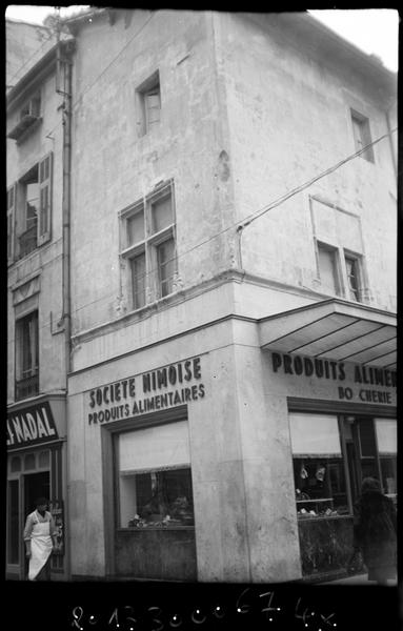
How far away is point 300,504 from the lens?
32.2ft

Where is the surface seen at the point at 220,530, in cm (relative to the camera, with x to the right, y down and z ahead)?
(27, 311, 920)

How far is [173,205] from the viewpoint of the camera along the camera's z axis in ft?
37.3

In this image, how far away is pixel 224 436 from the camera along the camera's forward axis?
9375 mm

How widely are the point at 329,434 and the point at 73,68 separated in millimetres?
9856

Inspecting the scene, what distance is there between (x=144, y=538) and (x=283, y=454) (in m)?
2.91

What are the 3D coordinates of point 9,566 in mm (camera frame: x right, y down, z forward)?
(-3724, 4881, 12359)

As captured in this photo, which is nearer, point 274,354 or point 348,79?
point 274,354

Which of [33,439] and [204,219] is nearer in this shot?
[204,219]

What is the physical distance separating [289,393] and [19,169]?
9.73 metres

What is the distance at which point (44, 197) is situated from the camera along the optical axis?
14703mm

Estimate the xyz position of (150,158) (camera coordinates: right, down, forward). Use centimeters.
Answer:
(-96, -298, 1203)

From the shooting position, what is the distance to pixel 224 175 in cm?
1050

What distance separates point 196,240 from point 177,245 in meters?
0.48

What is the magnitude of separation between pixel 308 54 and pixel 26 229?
7.62m

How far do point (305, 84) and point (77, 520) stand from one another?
9.45 metres

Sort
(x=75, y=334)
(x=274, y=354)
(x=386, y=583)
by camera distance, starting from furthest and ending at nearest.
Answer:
(x=75, y=334)
(x=274, y=354)
(x=386, y=583)

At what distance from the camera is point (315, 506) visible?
10070 millimetres

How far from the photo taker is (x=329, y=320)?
29.6 feet

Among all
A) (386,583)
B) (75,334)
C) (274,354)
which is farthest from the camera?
(75,334)

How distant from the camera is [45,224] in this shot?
14602mm

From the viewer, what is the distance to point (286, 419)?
9.86m

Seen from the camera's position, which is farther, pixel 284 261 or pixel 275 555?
pixel 284 261
